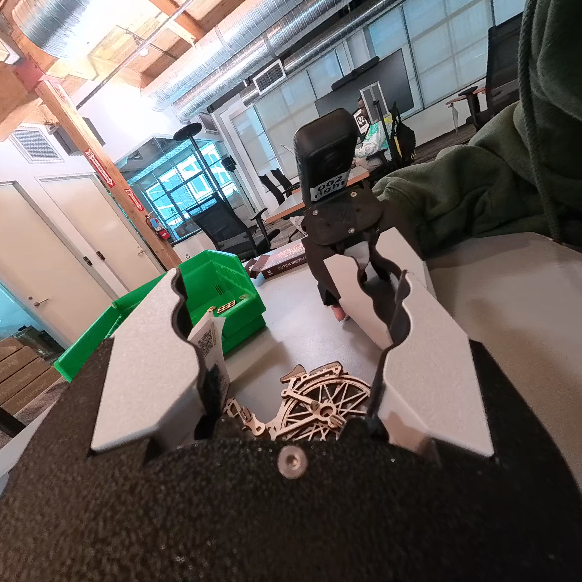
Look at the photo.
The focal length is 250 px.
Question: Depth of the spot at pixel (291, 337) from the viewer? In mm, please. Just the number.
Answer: 289

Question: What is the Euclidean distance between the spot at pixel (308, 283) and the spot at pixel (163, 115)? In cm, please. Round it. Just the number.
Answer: 570

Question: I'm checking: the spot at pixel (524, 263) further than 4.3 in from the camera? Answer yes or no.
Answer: Yes.

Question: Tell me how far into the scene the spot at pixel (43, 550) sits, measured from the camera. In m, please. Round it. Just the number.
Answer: 0.04

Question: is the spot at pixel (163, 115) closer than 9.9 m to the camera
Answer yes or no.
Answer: Yes.

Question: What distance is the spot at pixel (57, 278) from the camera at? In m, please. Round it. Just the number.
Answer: 3.43

